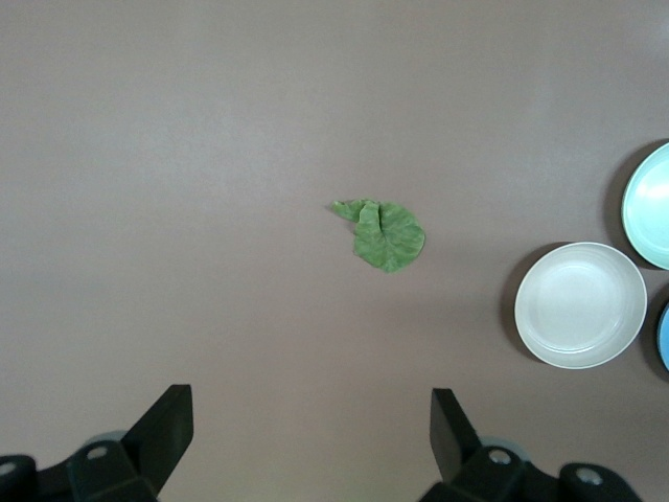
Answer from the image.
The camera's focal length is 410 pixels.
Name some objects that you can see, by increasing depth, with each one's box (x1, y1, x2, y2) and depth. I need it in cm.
green leaf: [332, 200, 425, 273]; 62.0 cm
white plate: [515, 243, 647, 369]; 62.4 cm

